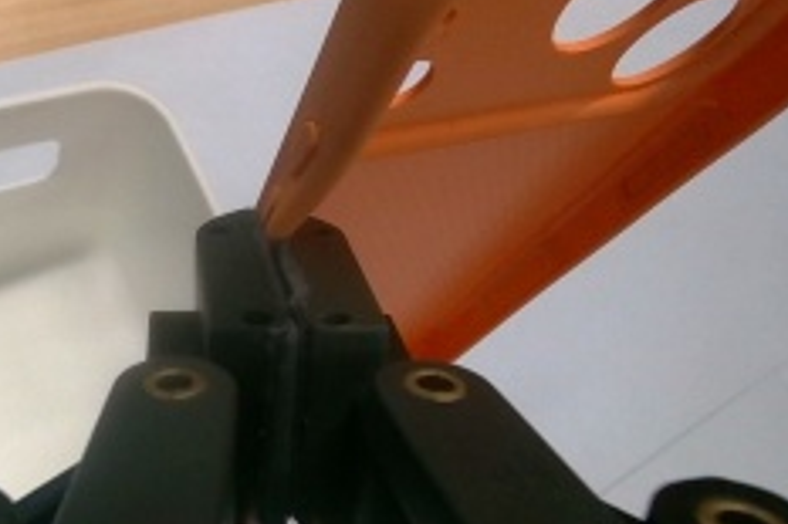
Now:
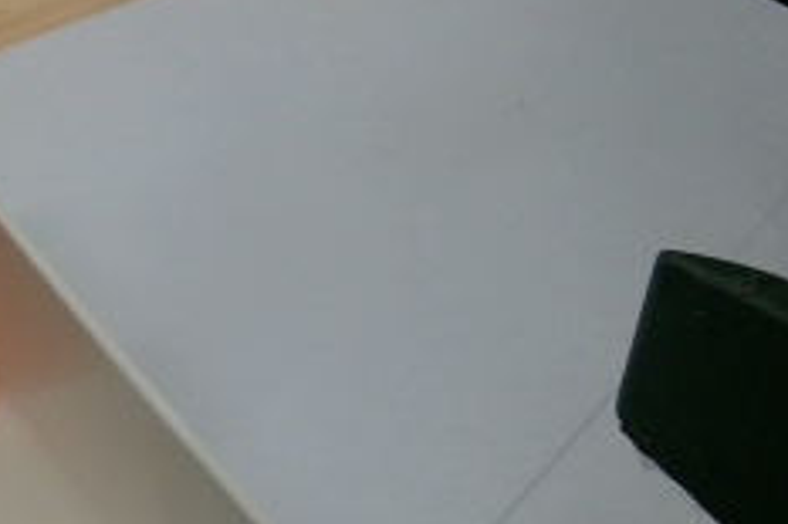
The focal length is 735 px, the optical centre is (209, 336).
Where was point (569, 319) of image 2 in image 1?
[611, 405]
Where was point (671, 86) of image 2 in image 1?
[762, 203]
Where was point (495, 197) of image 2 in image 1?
[583, 278]
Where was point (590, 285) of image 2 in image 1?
[636, 379]
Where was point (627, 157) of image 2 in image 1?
[703, 265]
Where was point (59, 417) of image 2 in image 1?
hidden
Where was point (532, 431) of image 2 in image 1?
hidden
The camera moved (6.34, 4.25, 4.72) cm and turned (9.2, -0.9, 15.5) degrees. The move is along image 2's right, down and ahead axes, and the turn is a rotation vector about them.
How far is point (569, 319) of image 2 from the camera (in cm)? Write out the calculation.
Same point in image 1: (611, 405)
Lens distortion: small
With the camera's turn undone = (611, 405) rotated by (-9.2, 0.9, -15.5) degrees = (653, 411)
Shift in y = 411 - 319 = 92 px
Pixels from centre = 411 - 336 = 75 px
Depth = (focal length · move down - pixels from centre · move ahead) / shift = (735 · 4.25 - 75 · 4.72) / 92 = (3123.75 - 354) / 92 = 2769.75 / 92 = 30.1 cm
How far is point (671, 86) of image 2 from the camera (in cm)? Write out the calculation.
Same point in image 1: (762, 203)
Lens distortion: small
With the camera's turn undone = (762, 203) rotated by (-9.2, 0.9, -15.5) degrees = (723, 179)
Shift in y = 179 - 86 = 93 px
Pixels from centre = 179 - 336 = -157 px
Depth = (focal length · move down - pixels from centre · move ahead) / shift = (735 · 4.25 - (-157) · 4.72) / 93 = (3123.75 - (-741.04)) / 93 = 3864.79 / 93 = 41.6 cm
